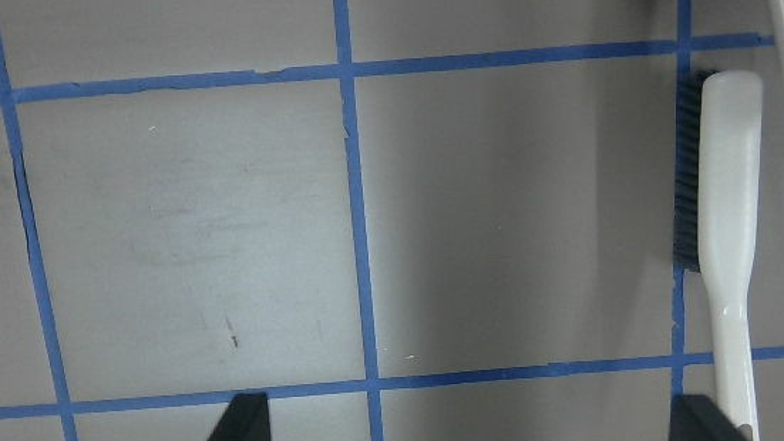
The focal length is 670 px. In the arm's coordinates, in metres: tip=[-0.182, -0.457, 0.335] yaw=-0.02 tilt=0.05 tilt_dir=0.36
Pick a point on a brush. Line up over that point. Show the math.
Brush: at (720, 103)
Spot straight below the gripper: (426, 215)
Gap right in the image ~ 0.189 m
Gap up in the image ~ 0.077 m
Image right, in the arm's axes = (cos(yaw), sin(yaw)) = (cos(-0.02), sin(-0.02)) = (1.000, -0.020)
Image up, in the arm's axes = (-sin(yaw), cos(yaw)) = (0.020, 1.000)
Move = gap right * image right + gap up * image up = 0.189 * (1.000, -0.020) + 0.077 * (0.020, 1.000) = (0.191, 0.073) m
Goal = tip + move = (-0.182, -0.457) + (0.191, 0.073) = (0.009, -0.384) m
Distance to move = sqrt(0.191**2 + 0.073**2) = 0.204 m
Lined up before moving (within 0.02 m)? 0.204 >= 0.02, so no
